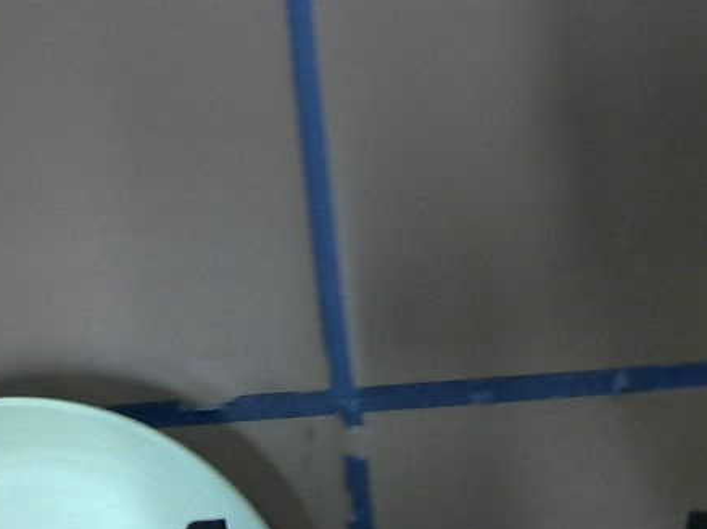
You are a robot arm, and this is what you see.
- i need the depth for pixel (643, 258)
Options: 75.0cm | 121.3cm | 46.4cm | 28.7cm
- 28.7cm
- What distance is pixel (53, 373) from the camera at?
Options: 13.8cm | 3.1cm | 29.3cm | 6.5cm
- 29.3cm
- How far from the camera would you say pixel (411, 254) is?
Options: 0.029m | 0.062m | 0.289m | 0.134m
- 0.289m
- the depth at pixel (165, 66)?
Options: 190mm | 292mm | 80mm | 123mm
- 292mm
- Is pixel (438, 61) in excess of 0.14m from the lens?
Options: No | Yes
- Yes
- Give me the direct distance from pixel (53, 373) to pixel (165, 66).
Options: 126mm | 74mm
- 126mm
